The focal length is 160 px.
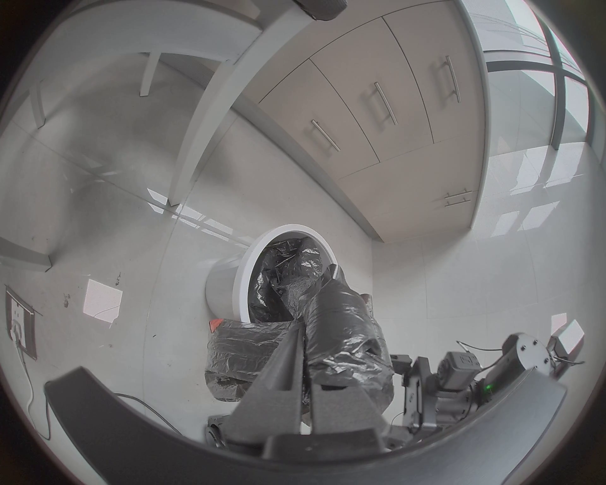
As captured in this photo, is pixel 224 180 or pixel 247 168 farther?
pixel 247 168

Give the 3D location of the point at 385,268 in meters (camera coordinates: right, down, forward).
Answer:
(0.640, 0.198, 1.167)

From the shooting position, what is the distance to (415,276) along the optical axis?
98.7 centimetres

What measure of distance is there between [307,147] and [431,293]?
1.115 m

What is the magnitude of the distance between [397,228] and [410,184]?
0.433 metres

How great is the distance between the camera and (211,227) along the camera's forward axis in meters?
0.390

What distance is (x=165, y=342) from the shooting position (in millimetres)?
251

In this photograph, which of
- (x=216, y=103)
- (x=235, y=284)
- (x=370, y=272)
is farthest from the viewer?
(x=370, y=272)

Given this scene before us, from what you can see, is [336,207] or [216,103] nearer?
[216,103]

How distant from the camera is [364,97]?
0.362m

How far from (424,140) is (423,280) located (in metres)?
0.885

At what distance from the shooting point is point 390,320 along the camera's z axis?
0.986 meters

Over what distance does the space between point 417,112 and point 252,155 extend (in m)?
0.571

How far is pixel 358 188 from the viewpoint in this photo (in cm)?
74.1

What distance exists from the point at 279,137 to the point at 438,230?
1154 mm

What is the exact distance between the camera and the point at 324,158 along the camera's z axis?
61.2 centimetres

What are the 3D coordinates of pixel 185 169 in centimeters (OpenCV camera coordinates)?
(-18.7, -11.8, 21.3)

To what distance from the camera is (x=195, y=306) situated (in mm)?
324

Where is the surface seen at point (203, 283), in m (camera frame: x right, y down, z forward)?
(-0.239, 0.098, 0.351)

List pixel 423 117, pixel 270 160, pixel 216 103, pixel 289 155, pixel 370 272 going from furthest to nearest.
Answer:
1. pixel 370 272
2. pixel 289 155
3. pixel 270 160
4. pixel 423 117
5. pixel 216 103

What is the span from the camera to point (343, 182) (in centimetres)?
71.6

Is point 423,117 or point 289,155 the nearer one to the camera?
point 423,117

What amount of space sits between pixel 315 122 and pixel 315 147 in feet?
0.375
